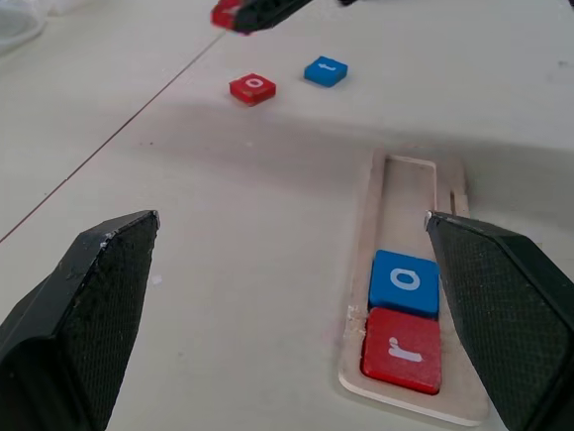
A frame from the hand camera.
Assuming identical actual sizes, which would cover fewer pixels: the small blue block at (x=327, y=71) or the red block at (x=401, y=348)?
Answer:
The small blue block
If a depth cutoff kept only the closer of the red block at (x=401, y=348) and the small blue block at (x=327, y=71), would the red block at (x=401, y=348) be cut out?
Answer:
No
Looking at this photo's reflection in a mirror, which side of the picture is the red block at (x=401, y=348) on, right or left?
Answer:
Left
